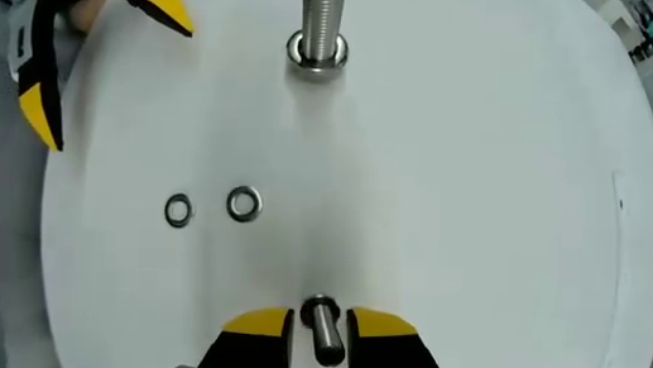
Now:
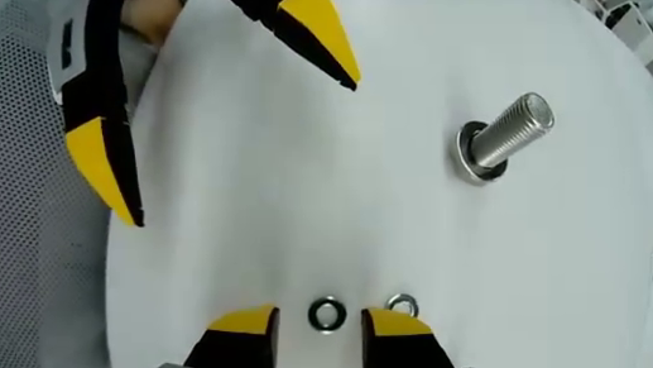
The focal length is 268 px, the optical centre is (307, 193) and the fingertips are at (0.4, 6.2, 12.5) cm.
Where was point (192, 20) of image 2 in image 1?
[109, 14]
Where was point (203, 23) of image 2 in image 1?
[116, 14]
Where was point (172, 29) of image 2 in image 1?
[94, 23]
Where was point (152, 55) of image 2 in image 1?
[79, 45]
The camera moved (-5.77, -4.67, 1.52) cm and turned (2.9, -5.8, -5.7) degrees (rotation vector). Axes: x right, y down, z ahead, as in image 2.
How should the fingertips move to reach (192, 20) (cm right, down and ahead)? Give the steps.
Same point in image 1: (109, 14)
Lens distortion: too large to triangulate
Depth: about 17.4 cm
Right of the camera: about -9.6 cm
Down from the camera: about -14.3 cm
Offset = (right, down, depth) - fingertips = (-9.6, -14.3, 17.4) - (0.4, 6.2, 12.5) = (-10.0, -20.5, 4.9) cm
Would closing now pinch that exact spot? no
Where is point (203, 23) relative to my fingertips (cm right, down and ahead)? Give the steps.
Same point in image 1: (116, 14)
Lens distortion: too large to triangulate
Depth: about 17.2 cm
Right of the camera: about -8.3 cm
Down from the camera: about -13.7 cm
Offset = (right, down, depth) - fingertips = (-8.3, -13.7, 17.2) - (0.4, 6.2, 12.5) = (-8.7, -19.9, 4.7) cm
Would closing now pinch that exact spot? no
